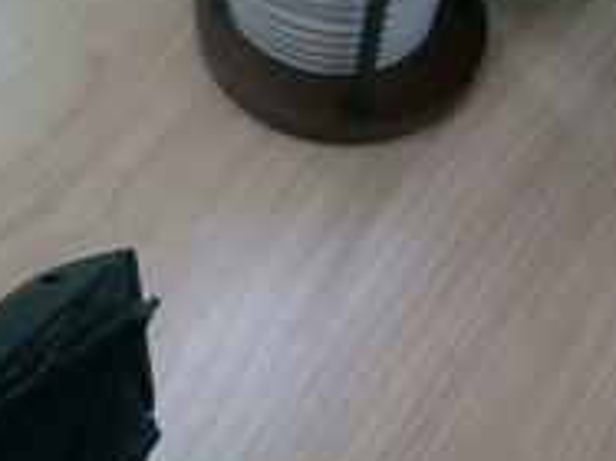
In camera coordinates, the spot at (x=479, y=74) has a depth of 27cm.
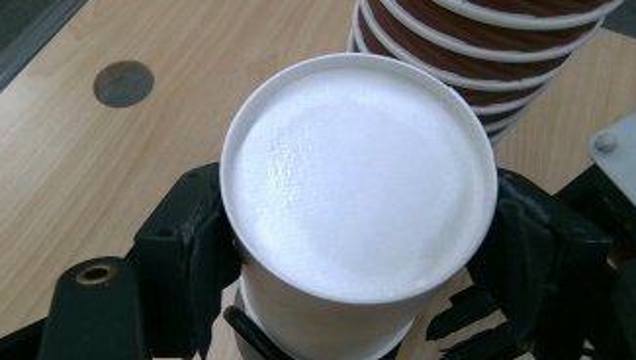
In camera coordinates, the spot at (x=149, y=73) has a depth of 36cm.
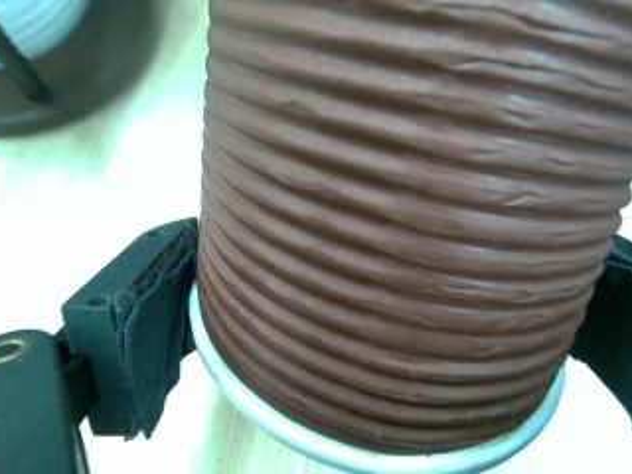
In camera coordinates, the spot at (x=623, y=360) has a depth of 8cm.
